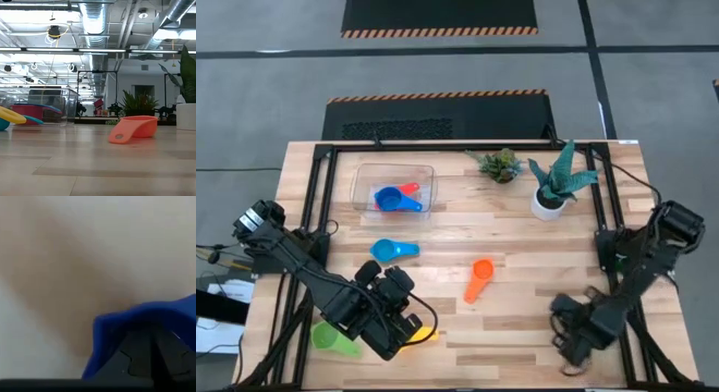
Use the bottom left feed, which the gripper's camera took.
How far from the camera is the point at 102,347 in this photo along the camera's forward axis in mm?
103

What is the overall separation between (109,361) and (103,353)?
37mm

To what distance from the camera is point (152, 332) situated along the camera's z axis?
0.089 metres

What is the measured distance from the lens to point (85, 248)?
9.5cm

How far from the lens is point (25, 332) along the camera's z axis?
104 millimetres

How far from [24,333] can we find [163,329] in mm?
58

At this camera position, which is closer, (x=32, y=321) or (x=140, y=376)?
(x=140, y=376)

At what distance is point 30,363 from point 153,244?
0.239ft

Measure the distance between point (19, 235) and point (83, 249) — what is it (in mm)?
25

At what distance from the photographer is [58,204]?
0.091 m

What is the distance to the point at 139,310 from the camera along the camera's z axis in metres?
0.099

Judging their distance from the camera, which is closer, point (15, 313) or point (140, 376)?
point (140, 376)

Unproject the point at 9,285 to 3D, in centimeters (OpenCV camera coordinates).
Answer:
(-3.5, -0.3, 9.9)

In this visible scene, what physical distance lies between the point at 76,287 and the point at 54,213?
3.0cm

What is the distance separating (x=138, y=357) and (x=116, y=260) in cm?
4.2

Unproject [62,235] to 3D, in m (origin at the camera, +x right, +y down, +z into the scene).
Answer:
(-0.013, -0.023, 0.094)

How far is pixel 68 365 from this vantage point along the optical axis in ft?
0.354

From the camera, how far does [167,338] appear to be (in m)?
0.083

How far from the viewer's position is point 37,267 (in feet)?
0.319

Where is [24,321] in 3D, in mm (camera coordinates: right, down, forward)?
(-30, 11, 103)
